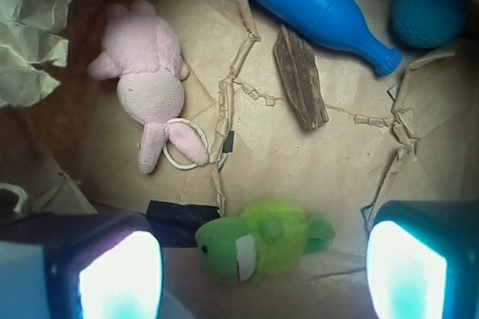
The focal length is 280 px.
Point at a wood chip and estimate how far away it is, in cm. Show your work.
Location: (300, 78)
Edges: (286, 28), (312, 130)
Span in the image = √((312 - 286)² + (130 - 28)²) = 105 px
Physical span ≈ 6.6 cm
Depth = focal length × physical span / span in the image = 280 × 6.6 / 105 = 17.6 cm
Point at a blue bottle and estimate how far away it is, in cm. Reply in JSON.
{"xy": [314, 3], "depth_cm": 15.0}
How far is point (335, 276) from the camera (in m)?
0.175
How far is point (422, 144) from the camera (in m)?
0.175
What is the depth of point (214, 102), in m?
0.178
